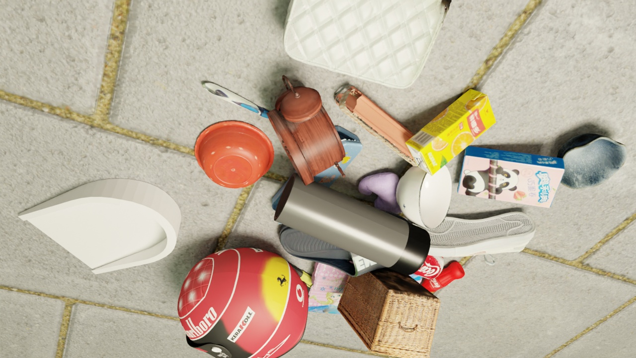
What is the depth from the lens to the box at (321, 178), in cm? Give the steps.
Edges: (346, 130), (274, 210)
Actual size across the view ≈ 18.3 cm
Apparent size = √((346 - 274)² + (210 - 130)²) = 108 px
Focal length ≈ 460 px
Distance = focal length · actual size / apparent size = 460 · 18.3 / 108 = 77.9 cm
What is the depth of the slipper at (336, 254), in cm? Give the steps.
Edges: (279, 227), (383, 268)
Actual size across the view ≈ 20.3 cm
Apparent size = √((383 - 279)² + (268 - 227)²) = 112 px
Distance = focal length · actual size / apparent size = 460 · 20.3 / 112 = 83.4 cm
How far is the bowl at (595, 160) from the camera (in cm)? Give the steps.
Edges: (557, 156), (626, 156)
Actual size across the view ≈ 11.6 cm
Apparent size = 626 - 557 = 69 px
Distance = focal length · actual size / apparent size = 460 · 11.6 / 69 = 77.3 cm
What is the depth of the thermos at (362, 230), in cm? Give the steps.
Edges: (281, 194), (427, 256)
Actual size across the view ≈ 25.5 cm
Apparent size = √((427 - 281)² + (256 - 194)²) = 159 px
Distance = focal length · actual size / apparent size = 460 · 25.5 / 159 = 73.8 cm
